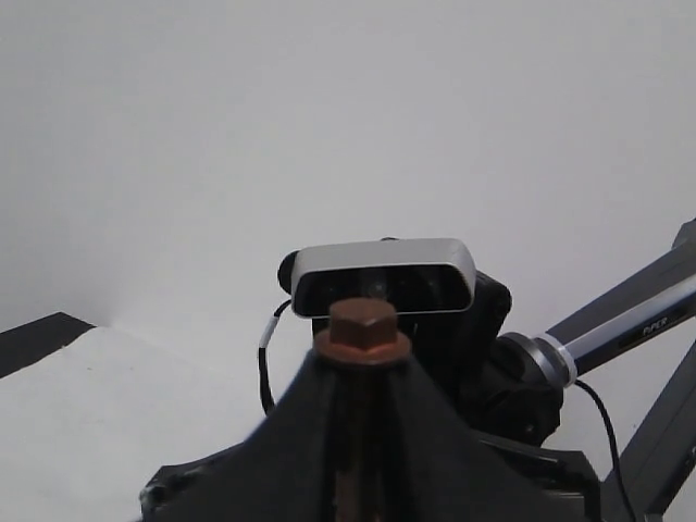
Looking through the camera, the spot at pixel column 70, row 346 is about 73.5 centimetres away.
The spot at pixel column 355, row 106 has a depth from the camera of 67.7 centimetres.
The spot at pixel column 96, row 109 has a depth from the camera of 75.4 centimetres.
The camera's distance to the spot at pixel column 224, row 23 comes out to 69.0 centimetres.
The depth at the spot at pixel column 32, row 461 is 51.6 centimetres.
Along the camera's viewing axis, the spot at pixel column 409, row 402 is 9.2 centimetres out.
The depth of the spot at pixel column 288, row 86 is 69.0 centimetres.
